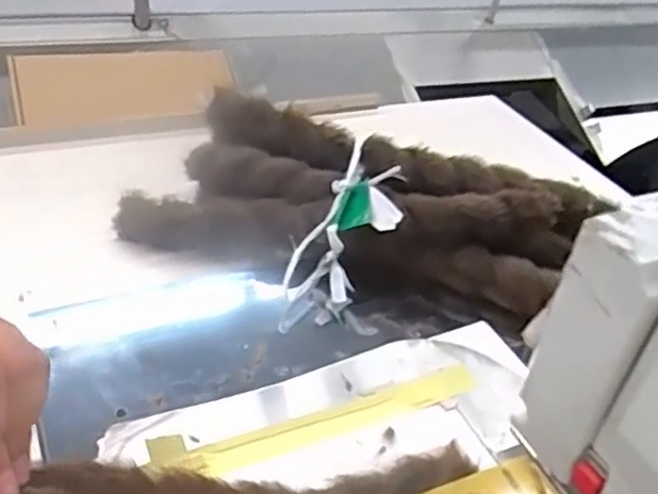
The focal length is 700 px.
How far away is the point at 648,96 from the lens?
146.4 centimetres

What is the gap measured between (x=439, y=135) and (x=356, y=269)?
421 millimetres

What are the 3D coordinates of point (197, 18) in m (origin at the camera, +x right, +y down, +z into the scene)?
(-0.226, -0.393, 1.202)

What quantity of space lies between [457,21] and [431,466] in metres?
1.162

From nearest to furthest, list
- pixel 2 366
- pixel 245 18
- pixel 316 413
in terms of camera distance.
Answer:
pixel 2 366 < pixel 316 413 < pixel 245 18

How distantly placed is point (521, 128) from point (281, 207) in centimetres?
51.4

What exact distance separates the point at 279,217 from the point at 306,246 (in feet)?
0.151

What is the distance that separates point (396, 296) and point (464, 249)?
0.244 feet

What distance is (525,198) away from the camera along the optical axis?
614mm

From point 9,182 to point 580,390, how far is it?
64.1cm

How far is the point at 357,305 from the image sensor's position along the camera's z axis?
63.7cm

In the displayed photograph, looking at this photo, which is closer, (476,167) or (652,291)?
(652,291)

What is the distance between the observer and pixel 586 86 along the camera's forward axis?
1428mm

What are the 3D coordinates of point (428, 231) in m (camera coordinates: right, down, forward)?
(0.088, -0.014, 0.621)

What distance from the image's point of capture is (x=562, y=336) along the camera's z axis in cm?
31.3

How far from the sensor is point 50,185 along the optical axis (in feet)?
2.434

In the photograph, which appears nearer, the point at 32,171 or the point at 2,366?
the point at 2,366

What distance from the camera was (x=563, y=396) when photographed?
1.052 feet

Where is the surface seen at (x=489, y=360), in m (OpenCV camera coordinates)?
(0.133, 0.094, 0.581)

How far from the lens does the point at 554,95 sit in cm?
144.0

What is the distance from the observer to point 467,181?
2.231 feet

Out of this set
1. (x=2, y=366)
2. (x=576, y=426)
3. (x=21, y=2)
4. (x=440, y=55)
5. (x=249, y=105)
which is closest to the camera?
(x=2, y=366)

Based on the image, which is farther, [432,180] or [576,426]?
[432,180]
